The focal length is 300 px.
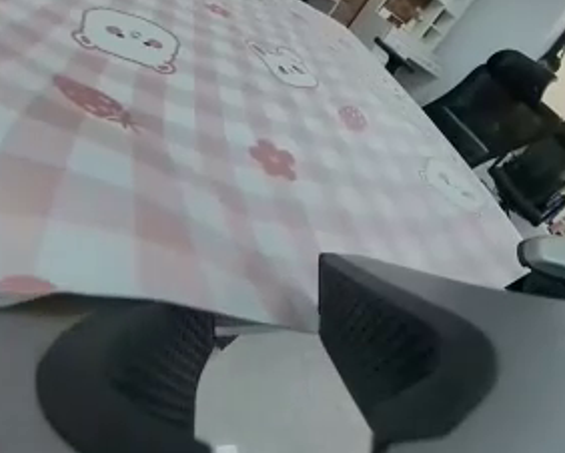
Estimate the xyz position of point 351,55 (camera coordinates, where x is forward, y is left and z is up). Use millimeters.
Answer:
(475, -131, 299)

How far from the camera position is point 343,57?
0.43 m

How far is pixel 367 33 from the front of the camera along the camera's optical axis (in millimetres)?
2408

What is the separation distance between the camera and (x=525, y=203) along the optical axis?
1963 mm

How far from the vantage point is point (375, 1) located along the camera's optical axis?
7.668 feet

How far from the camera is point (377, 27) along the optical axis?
2.30 meters

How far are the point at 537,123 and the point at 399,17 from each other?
2527 mm

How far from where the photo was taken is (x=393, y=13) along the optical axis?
2535mm

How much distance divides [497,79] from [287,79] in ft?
4.17

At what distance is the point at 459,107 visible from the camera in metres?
1.12

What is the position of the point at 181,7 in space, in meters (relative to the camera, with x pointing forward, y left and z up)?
(0.235, 0.103, 0.213)

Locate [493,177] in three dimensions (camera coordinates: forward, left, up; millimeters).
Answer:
(2066, -1607, 272)

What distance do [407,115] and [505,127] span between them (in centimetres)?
87.0

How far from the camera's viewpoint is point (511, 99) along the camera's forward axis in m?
0.97

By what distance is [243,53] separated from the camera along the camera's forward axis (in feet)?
0.81
